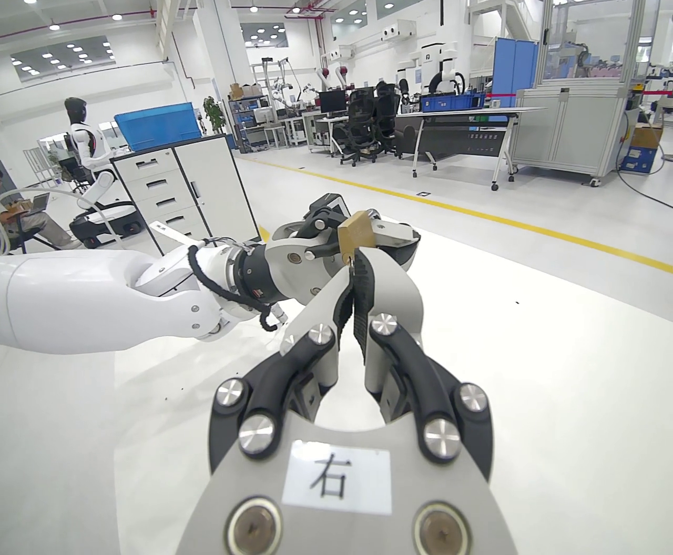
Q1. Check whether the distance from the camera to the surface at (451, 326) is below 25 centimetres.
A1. Nope.

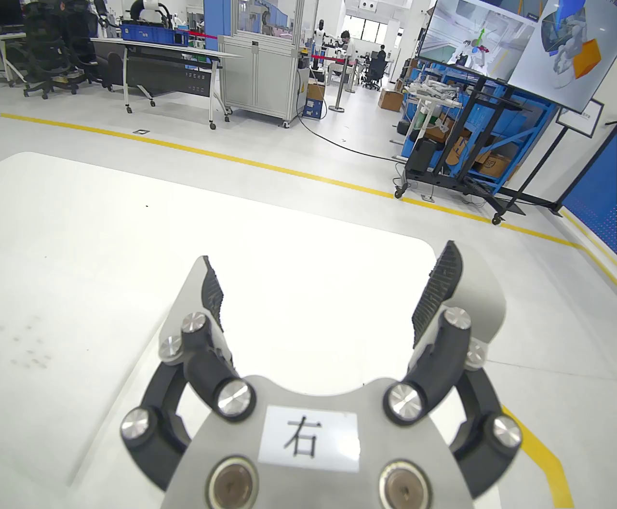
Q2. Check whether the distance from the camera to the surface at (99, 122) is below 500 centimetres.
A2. Yep.

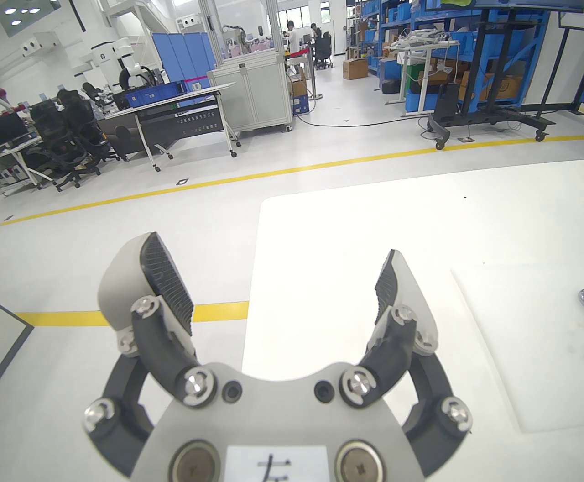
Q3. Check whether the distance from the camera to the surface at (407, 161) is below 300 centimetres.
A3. Yep.

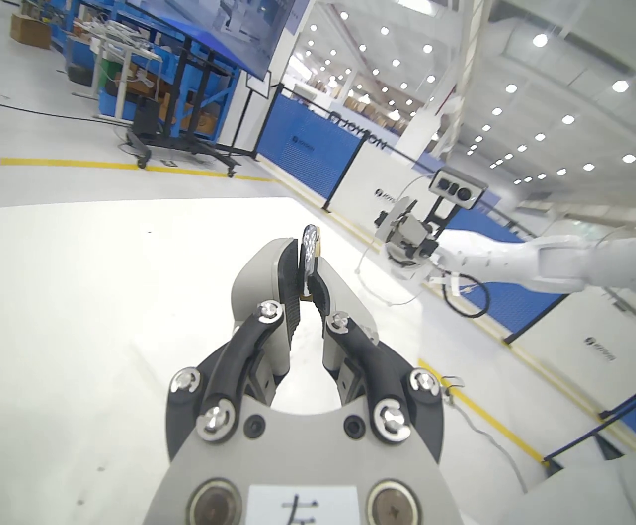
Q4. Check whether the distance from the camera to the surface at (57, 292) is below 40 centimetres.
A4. Yep.

